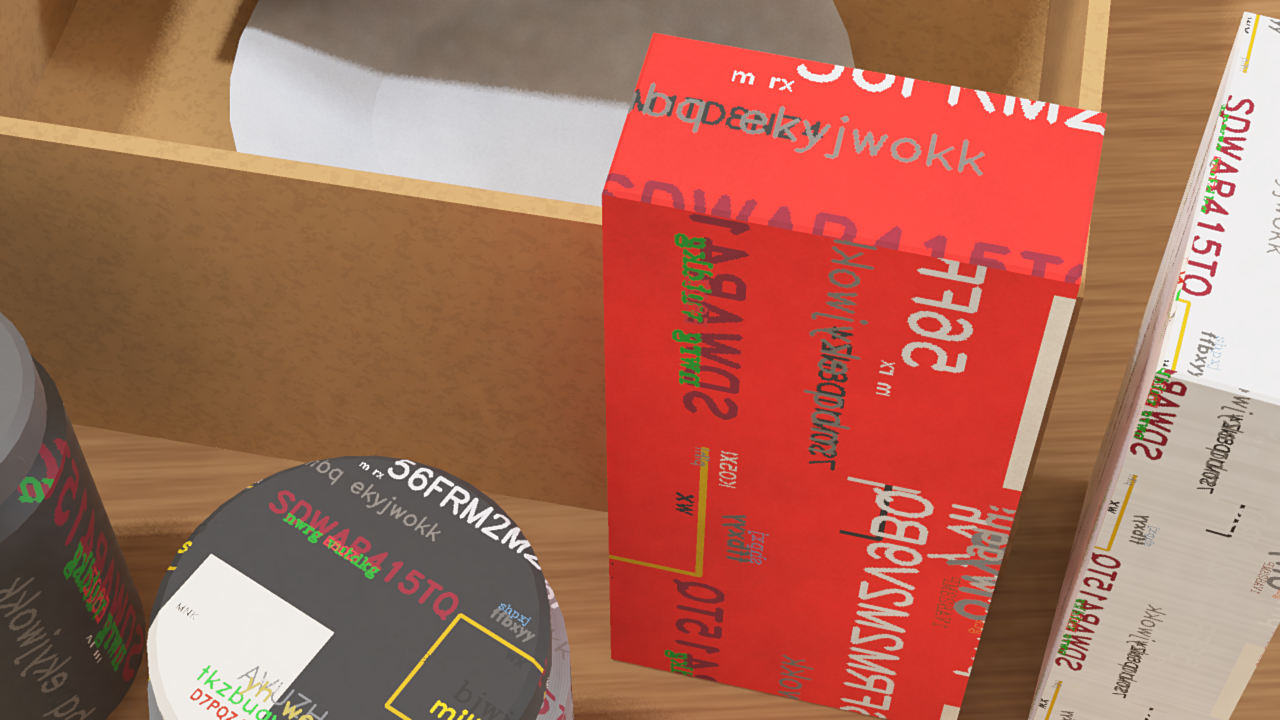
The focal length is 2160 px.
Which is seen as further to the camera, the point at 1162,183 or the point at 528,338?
the point at 1162,183

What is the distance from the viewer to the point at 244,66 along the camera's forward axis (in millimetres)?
615

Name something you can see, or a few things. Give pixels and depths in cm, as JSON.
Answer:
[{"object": "box", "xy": [827, 366], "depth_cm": 41.1}]

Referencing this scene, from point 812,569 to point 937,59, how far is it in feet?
0.732

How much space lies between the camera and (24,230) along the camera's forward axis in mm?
503

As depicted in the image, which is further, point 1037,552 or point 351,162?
point 351,162

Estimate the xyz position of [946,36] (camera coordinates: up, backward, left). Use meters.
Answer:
(0.097, -0.650, -0.092)

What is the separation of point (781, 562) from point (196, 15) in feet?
0.936

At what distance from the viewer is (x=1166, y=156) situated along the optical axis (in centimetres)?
62.7

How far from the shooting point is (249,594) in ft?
1.319

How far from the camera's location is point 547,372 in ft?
1.675

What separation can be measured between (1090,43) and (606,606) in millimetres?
181

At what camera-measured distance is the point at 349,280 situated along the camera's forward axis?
49.5cm

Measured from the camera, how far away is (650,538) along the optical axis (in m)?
0.481

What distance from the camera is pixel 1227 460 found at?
1.267 feet

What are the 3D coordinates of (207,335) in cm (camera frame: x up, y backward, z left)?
(0.6, -52.6, 10.5)

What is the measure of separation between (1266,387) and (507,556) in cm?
14.1

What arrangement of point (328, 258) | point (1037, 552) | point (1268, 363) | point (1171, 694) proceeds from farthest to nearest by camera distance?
point (1037, 552) > point (328, 258) > point (1171, 694) > point (1268, 363)
